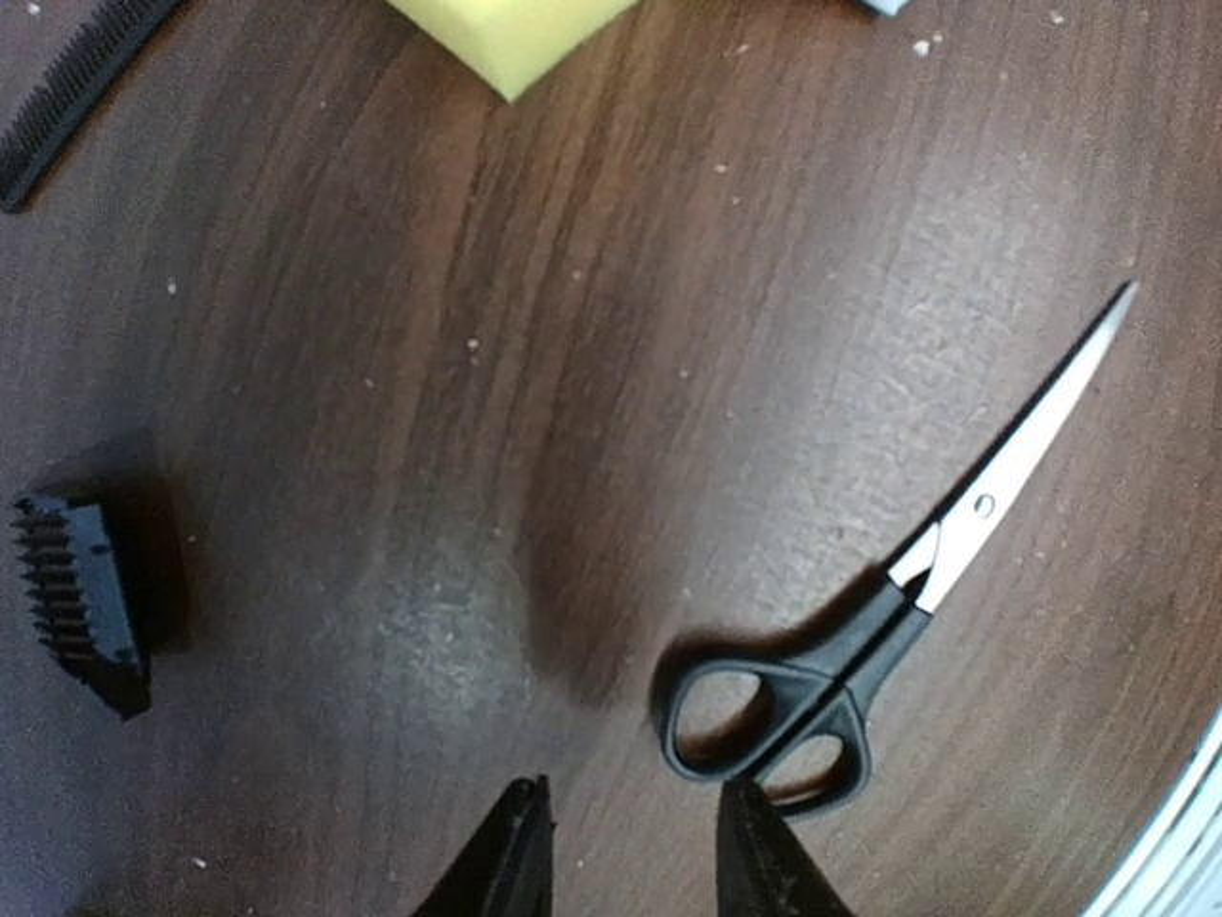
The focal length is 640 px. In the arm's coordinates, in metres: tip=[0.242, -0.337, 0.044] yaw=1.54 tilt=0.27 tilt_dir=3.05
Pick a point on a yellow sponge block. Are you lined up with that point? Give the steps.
Yellow sponge block: at (510, 39)
Spot straight below the gripper: (632, 703)
Error right in the picture ≈ -0.020 m
Error up in the picture ≈ 0.121 m
Picture right, in the arm's axes = (cos(yaw), sin(yaw)) = (cos(1.54), sin(1.54)) = (0.031, 1.000)
Picture up, in the arm's axes = (-sin(yaw), cos(yaw)) = (-1.000, 0.031)
Move = error right * picture right + error up * picture up = -0.020 * (0.031, 1.000) + 0.121 * (-1.000, 0.031) = (-0.122, -0.016) m
Goal = tip + move = (0.242, -0.337) + (-0.122, -0.016) = (0.120, -0.353) m
Distance to move = sqrt((-0.122)^2 + (-0.016)^2) = 0.123 m
Lined up (within 0.02 m)? 0.123 >= 0.02, so no
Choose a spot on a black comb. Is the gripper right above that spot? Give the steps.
Black comb: at (86, 631)
Spot straight below the gripper: (632, 703)
Error right in the picture ≈ -0.131 m
Error up in the picture ≈ 0.013 m
Picture right, in the arm's axes = (cos(yaw), sin(yaw)) = (cos(1.54), sin(1.54)) = (0.031, 1.000)
Picture up, in the arm's axes = (-sin(yaw), cos(yaw)) = (-1.000, 0.031)
Move = error right * picture right + error up * picture up = -0.131 * (0.031, 1.000) + 0.013 * (-1.000, 0.031) = (-0.017, -0.131) m
Goal = tip + move = (0.242, -0.337) + (-0.017, -0.131) = (0.225, -0.468) m
Distance to move = sqrt((-0.017)^2 + (-0.131)^2) = 0.132 m
Lined up (within 0.02 m)? 0.132 >= 0.02, so no
